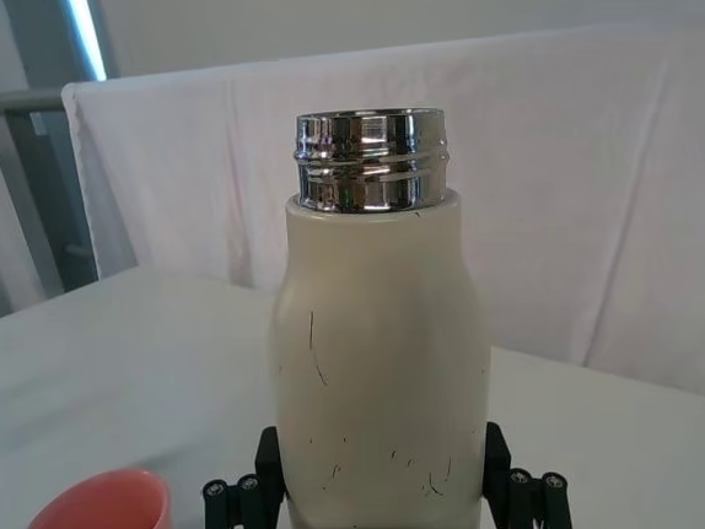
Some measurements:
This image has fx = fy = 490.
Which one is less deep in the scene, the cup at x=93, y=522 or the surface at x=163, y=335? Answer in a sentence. In the comparison between the cup at x=93, y=522 and the surface at x=163, y=335, the closer to the camera is the cup at x=93, y=522.
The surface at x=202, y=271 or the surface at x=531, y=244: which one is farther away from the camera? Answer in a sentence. Of the surface at x=202, y=271 and the surface at x=531, y=244, the one with the larger depth is the surface at x=202, y=271.
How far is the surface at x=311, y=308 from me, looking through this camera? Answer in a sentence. The range from the camera to the surface at x=311, y=308 is 4.7 in.
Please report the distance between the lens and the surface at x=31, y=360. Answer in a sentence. The photo places the surface at x=31, y=360 at a depth of 22.3 in.
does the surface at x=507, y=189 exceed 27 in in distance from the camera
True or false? false
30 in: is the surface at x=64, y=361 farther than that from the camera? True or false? false
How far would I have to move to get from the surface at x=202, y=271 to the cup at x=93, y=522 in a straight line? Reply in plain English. Straight-line distance, the surface at x=202, y=271 to the cup at x=93, y=522: 25.0 in.
